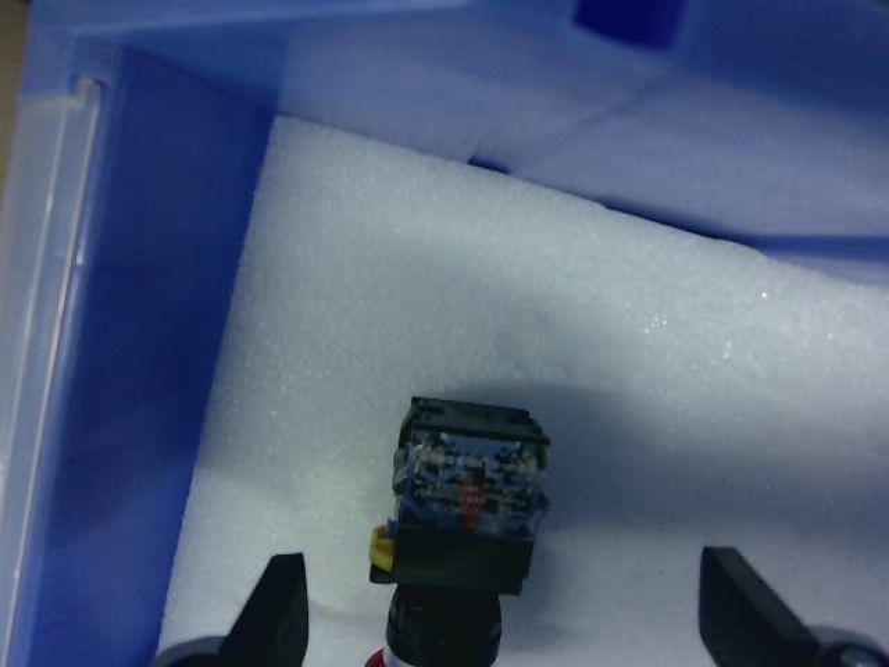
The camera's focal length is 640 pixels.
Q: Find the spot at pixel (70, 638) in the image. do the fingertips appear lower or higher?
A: higher
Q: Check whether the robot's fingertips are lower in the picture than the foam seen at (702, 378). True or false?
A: true
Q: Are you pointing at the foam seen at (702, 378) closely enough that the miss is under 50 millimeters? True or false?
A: false
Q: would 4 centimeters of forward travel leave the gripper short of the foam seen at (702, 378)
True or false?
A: false
